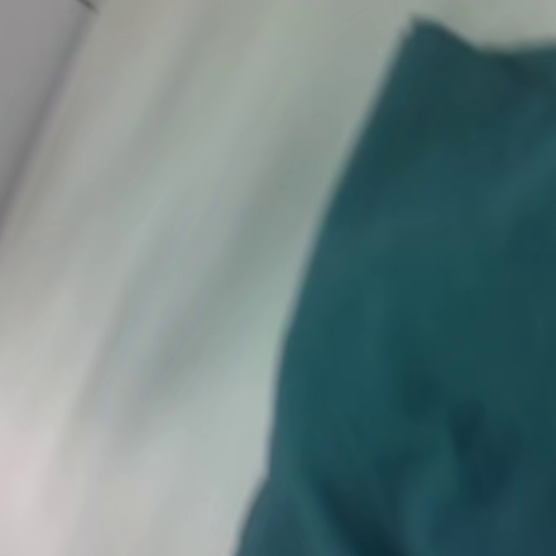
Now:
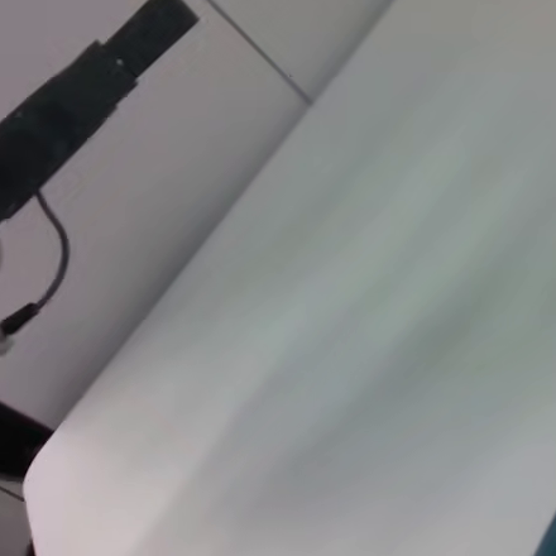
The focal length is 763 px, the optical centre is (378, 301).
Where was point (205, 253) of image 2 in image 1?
[35, 192]
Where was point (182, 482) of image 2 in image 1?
[59, 389]
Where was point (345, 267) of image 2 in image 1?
[160, 169]
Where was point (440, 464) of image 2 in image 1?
[256, 301]
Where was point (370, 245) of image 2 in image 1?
[178, 145]
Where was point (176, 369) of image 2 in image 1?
[32, 301]
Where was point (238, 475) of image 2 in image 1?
[104, 367]
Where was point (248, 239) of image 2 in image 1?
[72, 168]
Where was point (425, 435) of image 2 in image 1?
[243, 284]
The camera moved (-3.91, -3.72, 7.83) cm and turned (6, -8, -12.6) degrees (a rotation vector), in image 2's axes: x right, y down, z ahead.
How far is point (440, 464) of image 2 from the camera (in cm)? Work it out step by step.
In image 1: (256, 301)
Lens distortion: small
Corrected for the turn = (256, 301) rotated by (-6, 8, 12.6) degrees = (357, 365)
Parallax in y = 365 - 464 = -99 px
Pixels from centre = 365 - 301 = 64 px
Depth = (focal length * move down - pixels from centre * move ahead) / parallax = (763 * (-3.72) - 64 * 7.83) / (-99) = (-2838.36 - 501.12) / (-99) = -3339.48 / (-99) = 33.7 cm
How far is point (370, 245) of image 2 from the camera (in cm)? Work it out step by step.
In image 1: (178, 145)
Lens distortion: small
Corrected for the turn = (178, 145) rotated by (-6, 8, 12.6) degrees = (319, 202)
Parallax in x = 319 - 370 = -51 px
Pixels from centre = 319 - 378 = -59 px
Depth = (focal length * move right - pixels from centre * move ahead) / parallax = (763 * (-3.91) - (-59) * 7.83) / (-51) = (-2983.33 - (-461.97)) / (-51) = -2521.36 / (-51) = 49.4 cm
